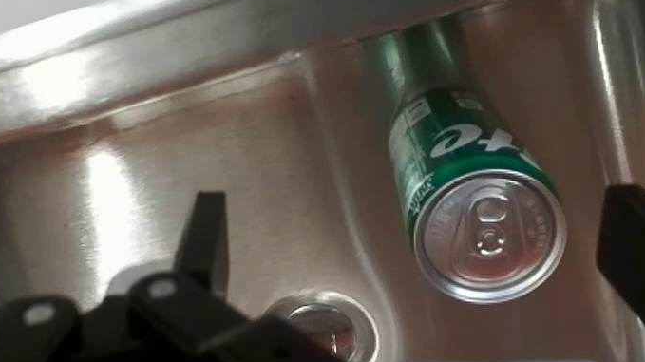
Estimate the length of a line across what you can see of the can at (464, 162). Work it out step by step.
Physical size ≈ 5.2 cm
Endpoints: (396, 185), (519, 144)
Size in the image = √((519 − 396)² + (185 − 144)²) = 130 px
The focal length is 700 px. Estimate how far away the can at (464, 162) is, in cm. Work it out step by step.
Depth = focal length × physical size / size in the image = 700 × 5.2 / 130 = 28.0 cm
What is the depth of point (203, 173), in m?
0.349
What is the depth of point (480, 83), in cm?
32.8
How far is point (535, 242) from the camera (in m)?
0.263
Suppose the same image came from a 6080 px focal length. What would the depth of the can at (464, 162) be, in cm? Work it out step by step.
Depth = focal length × physical size / size in the image = 6080 × 5.2 / 130 = 243.2 cm
